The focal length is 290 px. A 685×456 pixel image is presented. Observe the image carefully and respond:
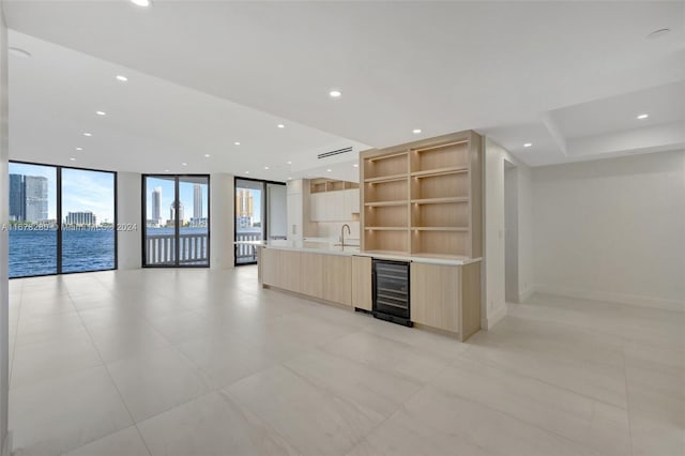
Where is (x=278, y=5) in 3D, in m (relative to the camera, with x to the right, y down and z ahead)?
(-0.34, -1.20, 1.55)

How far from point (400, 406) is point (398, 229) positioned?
2680 mm

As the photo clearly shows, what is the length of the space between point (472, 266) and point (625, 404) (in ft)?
5.67

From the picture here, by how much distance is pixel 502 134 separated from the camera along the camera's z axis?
12.1 ft

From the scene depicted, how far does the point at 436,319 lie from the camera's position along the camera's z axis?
139 inches

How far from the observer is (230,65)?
2148 millimetres

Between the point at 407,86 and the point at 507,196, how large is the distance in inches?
145

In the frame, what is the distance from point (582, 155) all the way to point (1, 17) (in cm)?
654

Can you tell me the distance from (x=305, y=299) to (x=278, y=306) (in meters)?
0.63

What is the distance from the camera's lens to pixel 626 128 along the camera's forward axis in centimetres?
432

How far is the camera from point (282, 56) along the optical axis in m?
2.02

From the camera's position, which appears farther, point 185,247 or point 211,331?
point 185,247

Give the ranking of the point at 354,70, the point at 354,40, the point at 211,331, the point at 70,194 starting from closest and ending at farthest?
1. the point at 354,40
2. the point at 354,70
3. the point at 211,331
4. the point at 70,194

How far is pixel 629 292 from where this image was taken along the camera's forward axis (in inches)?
193

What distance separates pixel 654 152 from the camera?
15.3 feet

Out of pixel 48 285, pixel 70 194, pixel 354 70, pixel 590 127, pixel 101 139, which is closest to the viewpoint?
pixel 354 70

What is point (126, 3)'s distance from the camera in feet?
5.05

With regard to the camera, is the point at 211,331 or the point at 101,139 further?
the point at 101,139

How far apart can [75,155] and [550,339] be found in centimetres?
947

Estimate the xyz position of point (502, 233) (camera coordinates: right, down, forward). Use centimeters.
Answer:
(239, 9, 430)

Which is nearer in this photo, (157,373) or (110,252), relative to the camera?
(157,373)

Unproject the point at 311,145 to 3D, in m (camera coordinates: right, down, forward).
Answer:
(-0.60, -1.63, 5.66)

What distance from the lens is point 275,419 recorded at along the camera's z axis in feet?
6.46
